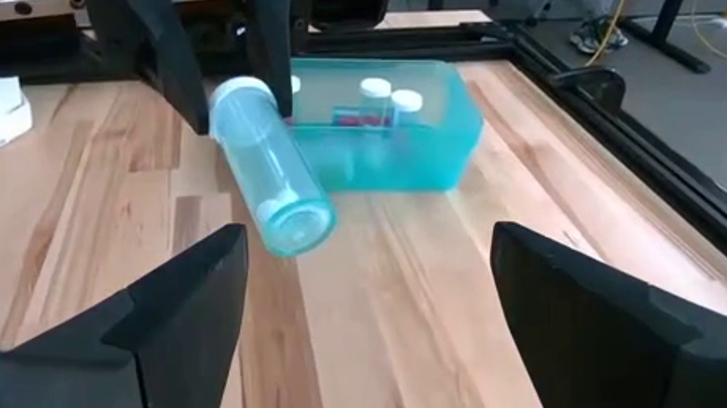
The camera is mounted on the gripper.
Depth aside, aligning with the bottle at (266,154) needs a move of 2.8 cm left and 0.4 cm up.
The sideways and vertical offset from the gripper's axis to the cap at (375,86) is 2.9 cm right and 4.3 cm down.
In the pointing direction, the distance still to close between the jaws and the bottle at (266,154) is 4.2 cm.
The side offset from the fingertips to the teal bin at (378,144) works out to 2.8 cm right.
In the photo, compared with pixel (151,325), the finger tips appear higher.
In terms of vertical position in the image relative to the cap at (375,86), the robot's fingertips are further down.
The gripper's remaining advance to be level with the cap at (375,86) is 33.6 cm.
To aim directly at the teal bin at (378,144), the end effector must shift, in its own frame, down.
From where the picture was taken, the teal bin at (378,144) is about 39.7 cm away.
